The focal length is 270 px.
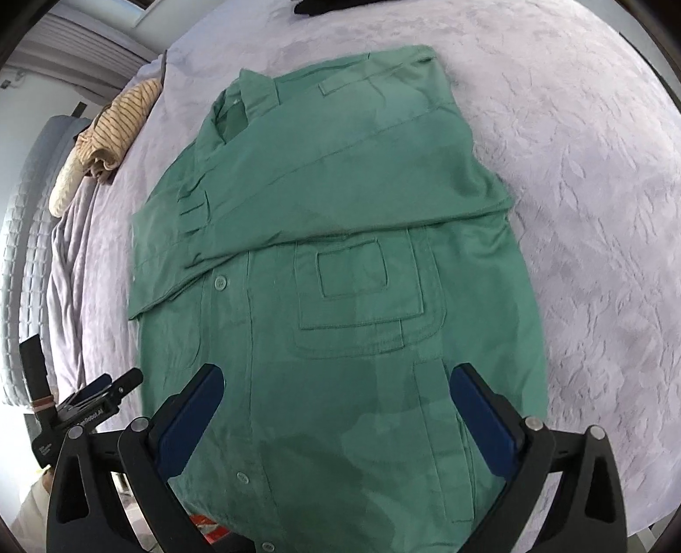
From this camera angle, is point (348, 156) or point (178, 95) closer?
point (348, 156)

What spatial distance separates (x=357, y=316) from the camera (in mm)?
197

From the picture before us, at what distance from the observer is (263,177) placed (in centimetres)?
25.7

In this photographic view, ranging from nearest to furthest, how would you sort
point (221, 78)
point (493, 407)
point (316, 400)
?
point (493, 407) < point (316, 400) < point (221, 78)

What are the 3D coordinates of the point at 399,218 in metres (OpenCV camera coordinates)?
(0.044, -0.044, 0.195)

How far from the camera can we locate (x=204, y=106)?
38.7 cm

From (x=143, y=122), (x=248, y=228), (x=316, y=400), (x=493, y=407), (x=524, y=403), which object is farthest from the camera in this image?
(x=143, y=122)

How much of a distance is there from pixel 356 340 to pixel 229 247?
0.16m

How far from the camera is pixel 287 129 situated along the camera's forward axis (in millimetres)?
254

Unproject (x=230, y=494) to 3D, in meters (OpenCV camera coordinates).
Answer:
(-0.130, 0.256, 0.223)

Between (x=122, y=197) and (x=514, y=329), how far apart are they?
84.1cm

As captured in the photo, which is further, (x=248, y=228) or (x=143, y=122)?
(x=143, y=122)

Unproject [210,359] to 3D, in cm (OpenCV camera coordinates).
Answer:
(-13.4, 8.5, 24.8)

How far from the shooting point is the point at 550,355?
0.13 m

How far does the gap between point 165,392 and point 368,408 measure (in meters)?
0.29

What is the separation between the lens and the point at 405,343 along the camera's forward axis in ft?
0.58

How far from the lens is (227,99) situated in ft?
1.00

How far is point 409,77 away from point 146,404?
534mm

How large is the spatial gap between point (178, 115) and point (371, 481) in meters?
0.69

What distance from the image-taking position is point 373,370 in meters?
0.18

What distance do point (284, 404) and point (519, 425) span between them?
178 millimetres

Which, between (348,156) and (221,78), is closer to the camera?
(348,156)

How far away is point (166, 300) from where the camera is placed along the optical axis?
0.31 metres
